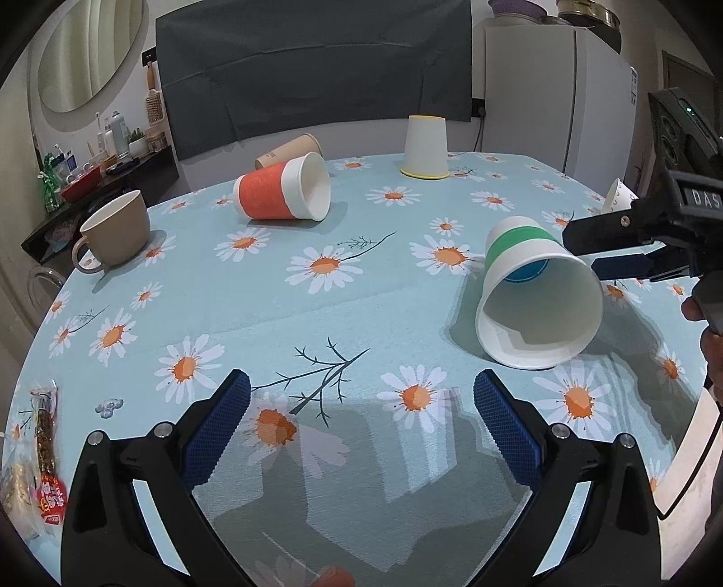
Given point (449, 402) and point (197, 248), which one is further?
point (197, 248)

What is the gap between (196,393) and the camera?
137 mm

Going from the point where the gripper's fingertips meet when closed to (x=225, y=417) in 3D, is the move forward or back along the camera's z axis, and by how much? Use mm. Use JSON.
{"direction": "back", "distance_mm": 44}

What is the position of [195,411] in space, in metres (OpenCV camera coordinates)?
(-0.055, 0.039, 0.076)

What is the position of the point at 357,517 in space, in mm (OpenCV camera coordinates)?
(-2, 96, 92)

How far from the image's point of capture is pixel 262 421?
12.8cm

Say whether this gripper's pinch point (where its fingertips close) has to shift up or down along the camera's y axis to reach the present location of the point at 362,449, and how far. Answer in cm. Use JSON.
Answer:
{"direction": "down", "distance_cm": 3.8}

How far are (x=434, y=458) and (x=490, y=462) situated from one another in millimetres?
29

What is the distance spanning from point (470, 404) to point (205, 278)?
0.226 metres

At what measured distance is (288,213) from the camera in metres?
0.259

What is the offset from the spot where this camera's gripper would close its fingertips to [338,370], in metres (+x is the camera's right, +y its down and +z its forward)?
(-0.012, 0.007, 0.020)

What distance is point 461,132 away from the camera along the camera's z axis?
975mm

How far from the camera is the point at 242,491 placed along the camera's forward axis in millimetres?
99

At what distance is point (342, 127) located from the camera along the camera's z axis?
2.840 ft

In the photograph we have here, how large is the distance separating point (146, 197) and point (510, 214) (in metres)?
0.868

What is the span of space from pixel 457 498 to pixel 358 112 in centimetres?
105.4

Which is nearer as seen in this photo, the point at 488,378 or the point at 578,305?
the point at 488,378

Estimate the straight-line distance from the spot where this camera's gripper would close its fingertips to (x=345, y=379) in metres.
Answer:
0.021

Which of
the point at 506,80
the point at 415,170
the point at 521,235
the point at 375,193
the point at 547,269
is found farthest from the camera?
the point at 506,80

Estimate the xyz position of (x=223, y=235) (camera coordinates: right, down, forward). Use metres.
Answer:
(-0.151, -0.066, 0.275)

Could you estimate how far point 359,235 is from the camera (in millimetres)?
255

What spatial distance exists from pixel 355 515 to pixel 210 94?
107.0 cm

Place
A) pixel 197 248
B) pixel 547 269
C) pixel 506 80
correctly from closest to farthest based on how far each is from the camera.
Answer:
pixel 547 269 → pixel 197 248 → pixel 506 80

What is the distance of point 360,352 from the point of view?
16.0 cm

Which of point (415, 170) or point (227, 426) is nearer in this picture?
point (227, 426)

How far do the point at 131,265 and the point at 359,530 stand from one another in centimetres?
34.6

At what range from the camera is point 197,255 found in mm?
249
